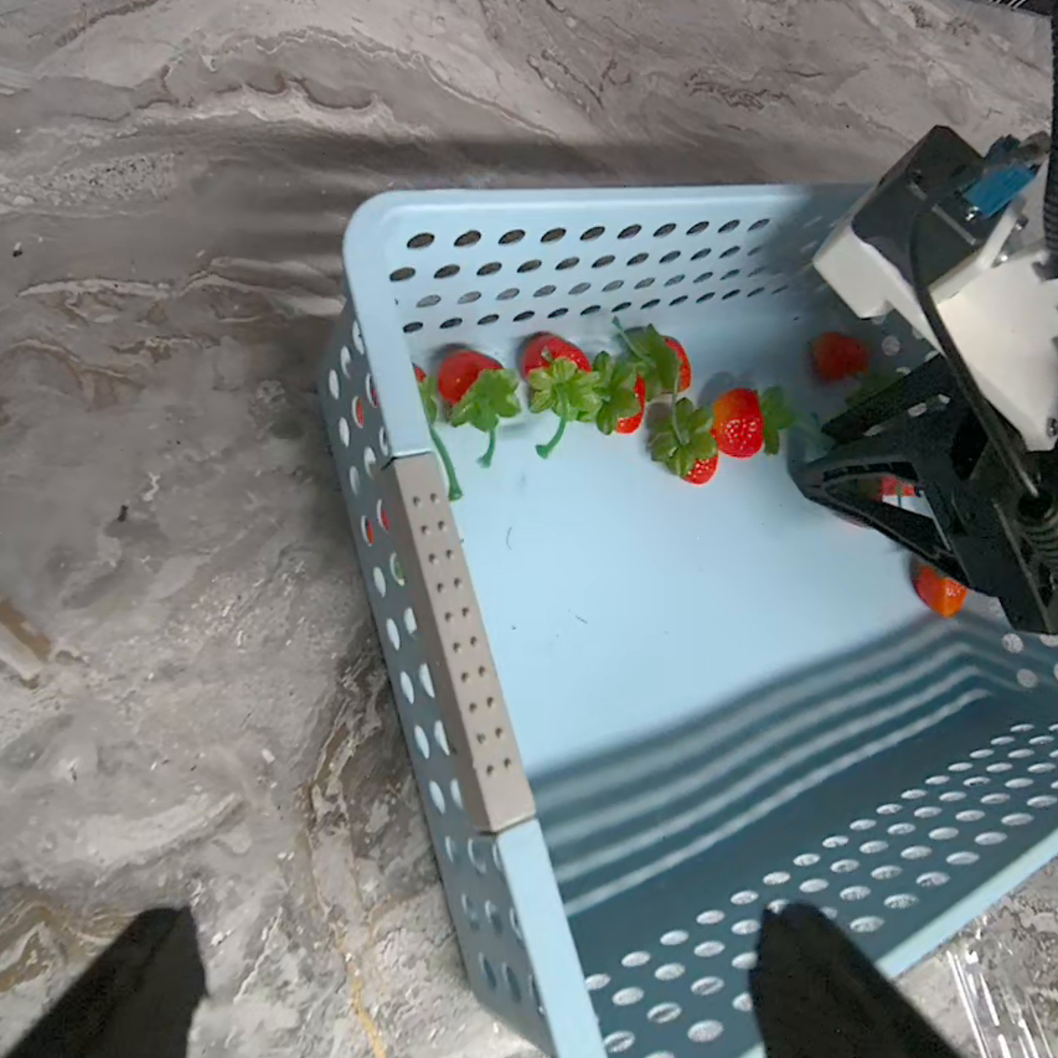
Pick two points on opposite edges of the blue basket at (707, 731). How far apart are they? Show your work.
Real size ≈ 24.7 cm
Edge pixels: (366, 204), (942, 939)
Apparent size = √((942 - 366)² + (939 - 204)²) = 934 px
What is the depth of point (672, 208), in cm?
26.9
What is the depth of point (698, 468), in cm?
33.5
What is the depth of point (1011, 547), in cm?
27.9
